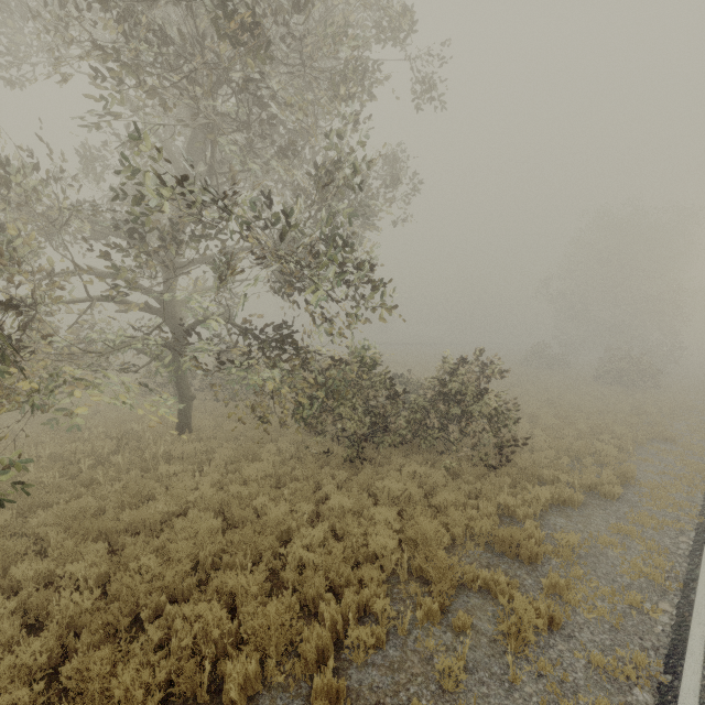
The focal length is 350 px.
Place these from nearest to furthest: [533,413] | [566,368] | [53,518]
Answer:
1. [53,518]
2. [533,413]
3. [566,368]

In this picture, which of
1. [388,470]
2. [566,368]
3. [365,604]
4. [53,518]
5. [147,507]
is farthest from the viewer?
[566,368]

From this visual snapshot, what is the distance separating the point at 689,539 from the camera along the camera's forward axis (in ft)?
26.1

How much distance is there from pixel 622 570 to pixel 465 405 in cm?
517

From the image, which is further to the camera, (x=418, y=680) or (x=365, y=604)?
(x=365, y=604)

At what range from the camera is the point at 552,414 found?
1706cm

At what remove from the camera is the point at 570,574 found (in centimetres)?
657

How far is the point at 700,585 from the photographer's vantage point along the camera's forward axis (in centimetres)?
634

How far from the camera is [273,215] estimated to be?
5871 millimetres

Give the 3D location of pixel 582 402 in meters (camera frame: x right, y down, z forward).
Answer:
(13.53, 2.95, 20.77)

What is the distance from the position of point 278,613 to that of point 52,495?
633 centimetres

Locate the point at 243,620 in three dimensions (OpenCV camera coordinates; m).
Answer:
(-1.59, 3.94, 5.17)

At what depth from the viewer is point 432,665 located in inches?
186

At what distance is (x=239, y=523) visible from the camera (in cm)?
748

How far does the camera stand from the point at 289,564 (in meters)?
6.56

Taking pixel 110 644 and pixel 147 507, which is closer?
pixel 110 644

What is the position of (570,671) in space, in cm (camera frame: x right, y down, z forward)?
(294, 431, 476)

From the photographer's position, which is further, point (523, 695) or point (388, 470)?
point (388, 470)

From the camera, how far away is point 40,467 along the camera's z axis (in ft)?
29.1

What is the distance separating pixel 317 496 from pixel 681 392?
32176 mm

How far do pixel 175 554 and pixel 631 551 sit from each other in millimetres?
9103

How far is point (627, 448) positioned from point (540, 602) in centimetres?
1126

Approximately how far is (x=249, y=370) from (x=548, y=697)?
774cm
